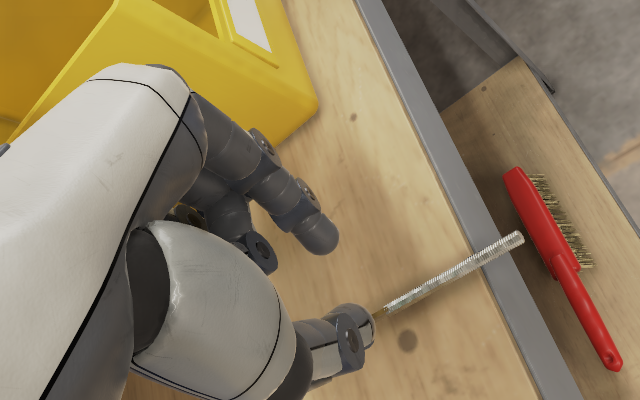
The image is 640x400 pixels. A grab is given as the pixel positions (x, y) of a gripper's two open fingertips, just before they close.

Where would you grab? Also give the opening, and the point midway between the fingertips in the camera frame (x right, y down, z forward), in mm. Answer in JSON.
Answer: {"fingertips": [[424, 231], [471, 334]], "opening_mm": 48, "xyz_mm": [53, 33, 236]}

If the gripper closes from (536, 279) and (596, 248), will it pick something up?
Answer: Yes

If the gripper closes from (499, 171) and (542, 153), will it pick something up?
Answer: No

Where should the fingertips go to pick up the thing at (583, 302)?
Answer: [[544, 273], [586, 252]]

